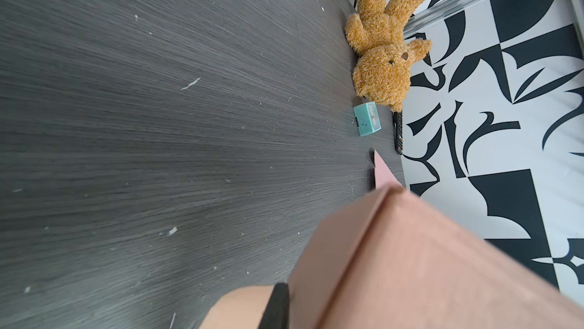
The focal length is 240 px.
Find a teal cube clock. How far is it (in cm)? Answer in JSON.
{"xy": [366, 117], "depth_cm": 48.7}
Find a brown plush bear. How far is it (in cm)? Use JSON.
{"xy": [374, 30], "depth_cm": 54.2}
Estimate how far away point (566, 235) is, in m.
0.57
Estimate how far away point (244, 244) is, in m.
0.23
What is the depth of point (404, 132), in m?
0.80
